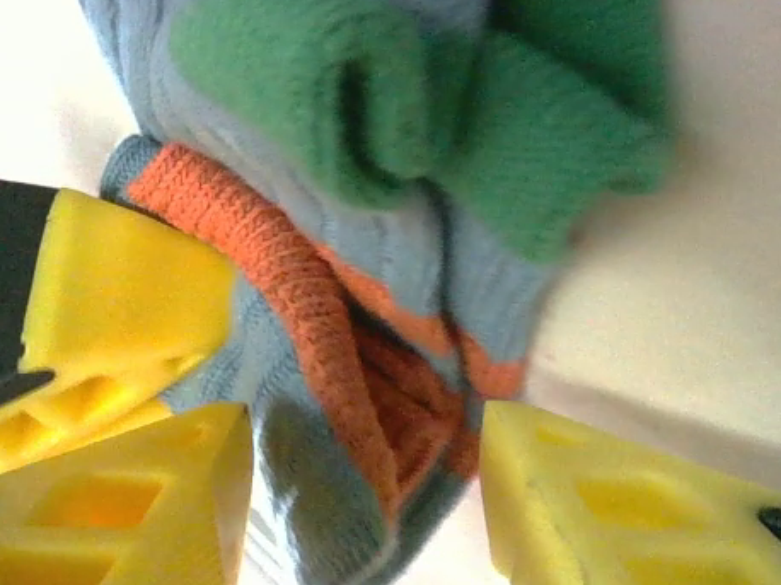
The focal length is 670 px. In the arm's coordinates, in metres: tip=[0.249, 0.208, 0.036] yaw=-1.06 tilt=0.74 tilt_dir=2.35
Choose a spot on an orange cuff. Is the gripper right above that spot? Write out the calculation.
Orange cuff: pixel (311, 282)
Going straight down, the gripper lands at: (367, 435)
Gap right in the image: about -0.019 m
Gap up in the image: about 0.012 m
Image right, in the arm's axes = (cos(yaw), sin(yaw)) = (cos(-1.06), sin(-1.06)) = (0.489, -0.872)
Image up, in the arm's axes = (-sin(yaw), cos(yaw)) = (0.872, 0.489)
Move = gap right * image right + gap up * image up = -0.019 * (0.489, -0.872) + 0.012 * (0.872, 0.489) = (0.001, 0.022) m
Target = tip + move = (0.249, 0.208) + (0.001, 0.022) = (0.250, 0.230) m
Distance to move = sqrt(0.001^2 + 0.022^2) = 0.022 m
Lined up (within 0.02 m)? 0.022 >= 0.02, so no
